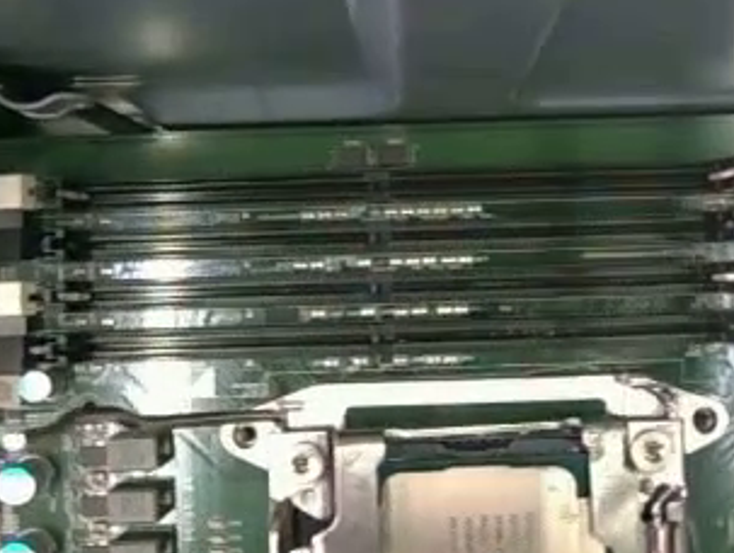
| the cpu depth value (inches) | 7.5 |
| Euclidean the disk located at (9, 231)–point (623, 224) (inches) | no disk in view |
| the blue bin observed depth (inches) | not in the image |
